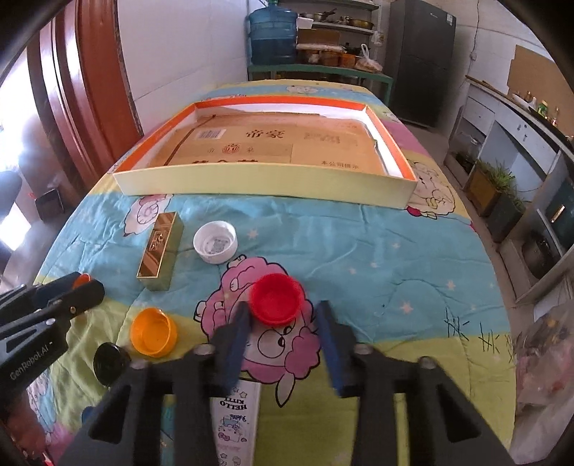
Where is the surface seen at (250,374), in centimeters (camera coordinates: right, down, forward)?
(-1.8, 6.7, 10.5)

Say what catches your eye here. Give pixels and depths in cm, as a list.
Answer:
- round red plastic cap [275, 298]: 12.9 cm

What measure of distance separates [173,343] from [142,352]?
21 millimetres

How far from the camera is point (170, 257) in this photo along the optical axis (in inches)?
5.59

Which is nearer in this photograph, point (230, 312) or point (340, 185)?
point (230, 312)

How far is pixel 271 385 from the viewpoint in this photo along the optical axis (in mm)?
101

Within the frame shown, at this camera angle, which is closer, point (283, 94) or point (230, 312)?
point (230, 312)

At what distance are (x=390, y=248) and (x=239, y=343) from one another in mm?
126

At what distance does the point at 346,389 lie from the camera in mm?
63

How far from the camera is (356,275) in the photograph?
14.1 centimetres

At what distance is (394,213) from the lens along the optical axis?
0.177m

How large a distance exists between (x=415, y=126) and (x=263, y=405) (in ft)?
8.316

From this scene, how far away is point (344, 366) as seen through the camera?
0.071 m

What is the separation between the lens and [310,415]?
0.297 ft

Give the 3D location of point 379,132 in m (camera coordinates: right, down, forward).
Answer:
(0.123, -0.155, 0.239)

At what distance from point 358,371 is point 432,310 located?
0.305 feet

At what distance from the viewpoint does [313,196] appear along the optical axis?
7.16 inches

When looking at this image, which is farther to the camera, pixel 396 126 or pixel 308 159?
pixel 396 126
